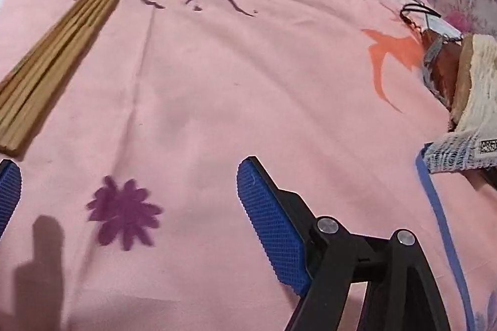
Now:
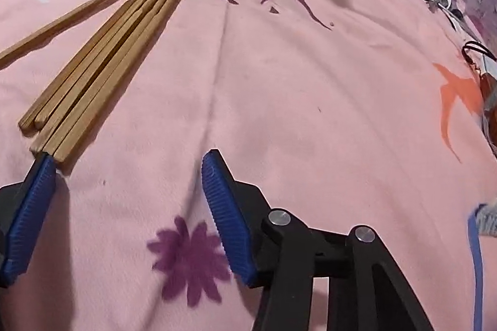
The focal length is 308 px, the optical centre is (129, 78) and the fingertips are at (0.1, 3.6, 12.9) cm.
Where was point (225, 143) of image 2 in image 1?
[149, 121]
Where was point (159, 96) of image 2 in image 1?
[92, 92]
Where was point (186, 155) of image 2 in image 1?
[116, 132]
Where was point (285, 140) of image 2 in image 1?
[204, 112]
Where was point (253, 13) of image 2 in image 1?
[178, 13]
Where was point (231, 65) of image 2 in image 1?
[155, 59]
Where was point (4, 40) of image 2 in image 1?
out of view
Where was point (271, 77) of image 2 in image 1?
[192, 63]
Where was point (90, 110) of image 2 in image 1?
[34, 109]
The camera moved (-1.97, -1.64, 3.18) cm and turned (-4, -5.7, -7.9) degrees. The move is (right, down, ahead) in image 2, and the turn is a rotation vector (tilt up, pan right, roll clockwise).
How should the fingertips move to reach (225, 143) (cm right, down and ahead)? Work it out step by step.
Match in image 1: (149, 121)
Lens distortion: too large to triangulate
Depth by eye: about 13.5 cm
Right of the camera: about 4.4 cm
Down from the camera: about 3.0 cm
From the fingertips = (right, down, depth) - fingertips = (4.4, 3.0, 13.5) - (0.1, 3.6, 12.9) = (4.3, -0.6, 0.6) cm
Would the fingertips close on that exact spot? maybe
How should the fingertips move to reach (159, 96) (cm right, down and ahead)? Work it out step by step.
Match in image 1: (92, 92)
Lens distortion: small
Without the rotation = (92, 92) rotated by (4, 5.7, 7.9) degrees = (123, 67)
Disparity in x = 123 - 159 = -36 px
Pixels from centre = 123 - 129 = -6 px
Depth = (focal length * move right - pixels from centre * move ahead) / disparity = (308 * (-1.97) - (-6) * 3.18) / (-36) = (-606.76 - (-19.08)) / (-36) = -587.68 / (-36) = 16.3 cm
Right of the camera = (x - centre x) * depth / focal length = (159 - 129) * 16.3 / 308 = 1.6 cm
Down from the camera = (y - centre y) * depth / focal length = (96 - 78) * 16.3 / 308 = 1.0 cm
From the fingertips = (right, down, depth) - fingertips = (1.6, 1.0, 16.3) - (0.1, 3.6, 12.9) = (1.5, -2.6, 3.4) cm
Would the fingertips close on that exact spot? no
